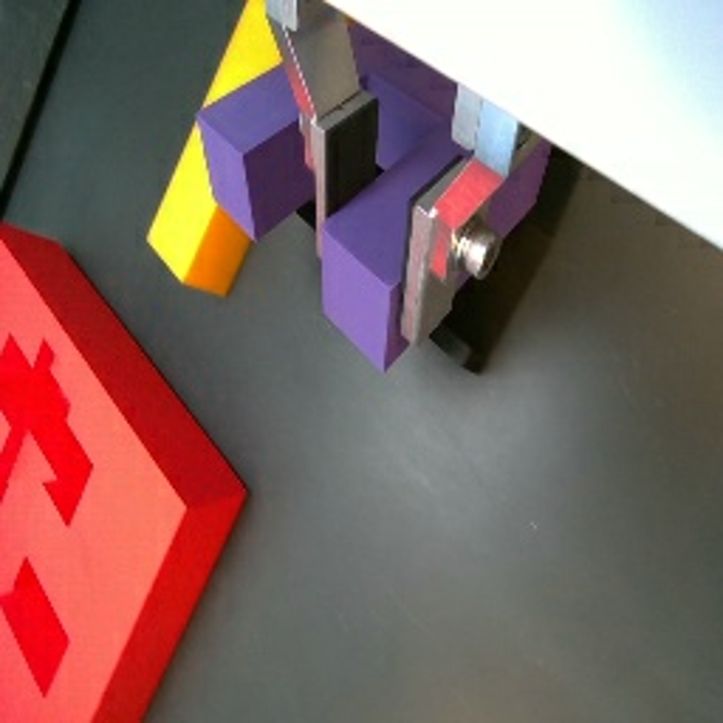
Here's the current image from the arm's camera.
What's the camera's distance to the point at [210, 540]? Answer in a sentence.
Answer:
The point at [210, 540] has a depth from the camera of 251 mm.
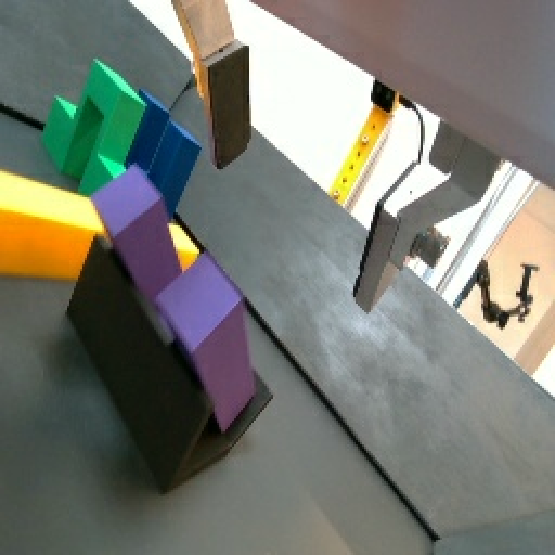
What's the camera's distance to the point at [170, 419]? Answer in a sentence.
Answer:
The point at [170, 419] has a depth from the camera of 182 mm.
